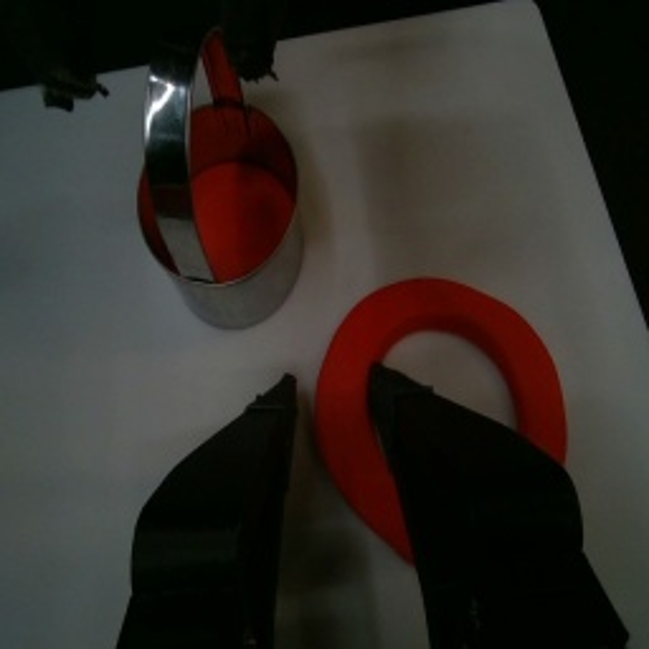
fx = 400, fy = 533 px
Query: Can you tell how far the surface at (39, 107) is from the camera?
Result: 19.5 centimeters
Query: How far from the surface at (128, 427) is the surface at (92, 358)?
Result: 2.9 centimeters
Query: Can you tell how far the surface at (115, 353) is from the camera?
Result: 16.8 centimeters
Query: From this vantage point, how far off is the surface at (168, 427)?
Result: 15.8 centimeters
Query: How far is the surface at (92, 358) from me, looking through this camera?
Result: 16.8 centimeters
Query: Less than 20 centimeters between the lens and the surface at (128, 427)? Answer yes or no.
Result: yes
